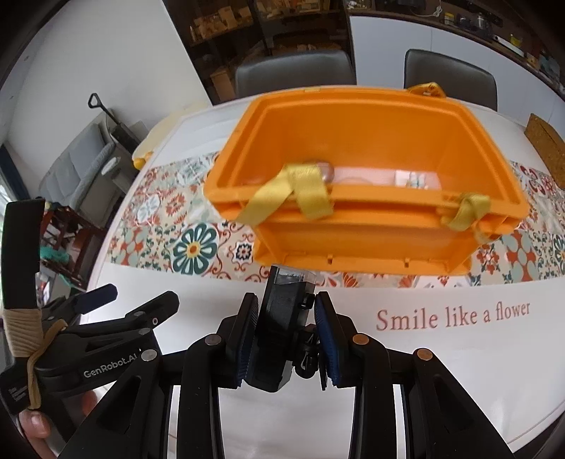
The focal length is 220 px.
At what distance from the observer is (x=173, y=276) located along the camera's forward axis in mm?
315

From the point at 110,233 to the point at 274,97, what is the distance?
0.494 meters

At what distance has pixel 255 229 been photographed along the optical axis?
20.0 centimetres

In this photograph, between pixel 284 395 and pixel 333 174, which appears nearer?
pixel 284 395

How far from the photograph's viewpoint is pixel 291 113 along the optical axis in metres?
0.254

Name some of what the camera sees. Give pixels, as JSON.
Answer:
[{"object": "orange plastic bin", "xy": [364, 183]}, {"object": "woven mat", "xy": [543, 145]}]

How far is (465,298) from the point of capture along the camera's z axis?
20.3cm

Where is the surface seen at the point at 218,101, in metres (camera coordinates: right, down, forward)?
(-0.422, -0.892, 1.112)

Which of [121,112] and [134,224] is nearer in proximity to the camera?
[134,224]

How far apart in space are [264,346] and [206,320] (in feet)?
0.675

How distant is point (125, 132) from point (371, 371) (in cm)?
216.2

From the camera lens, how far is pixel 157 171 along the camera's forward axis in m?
0.492

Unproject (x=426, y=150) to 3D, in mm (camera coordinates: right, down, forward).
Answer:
(208, -138, 253)

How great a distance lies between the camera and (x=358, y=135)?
265mm

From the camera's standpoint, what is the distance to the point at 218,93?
3.538 ft

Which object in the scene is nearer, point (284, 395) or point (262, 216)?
point (262, 216)

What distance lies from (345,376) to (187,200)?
417 millimetres

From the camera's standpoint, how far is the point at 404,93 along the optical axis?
196 mm
